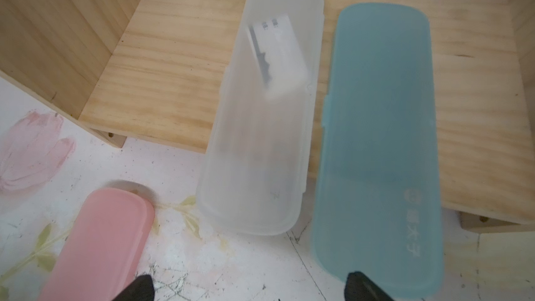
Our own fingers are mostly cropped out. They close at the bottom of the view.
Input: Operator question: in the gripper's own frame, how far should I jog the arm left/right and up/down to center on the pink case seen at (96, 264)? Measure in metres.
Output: It's 0.147 m left and 0.084 m down in the gripper's frame.
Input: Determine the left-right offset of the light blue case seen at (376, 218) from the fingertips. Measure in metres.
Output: Approximately 0.080 m right.
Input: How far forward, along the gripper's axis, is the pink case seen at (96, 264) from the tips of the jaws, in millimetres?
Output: That'd be 78 mm.
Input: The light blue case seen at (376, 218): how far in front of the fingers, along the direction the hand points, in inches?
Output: Roughly 1.6 in ahead of the tips.
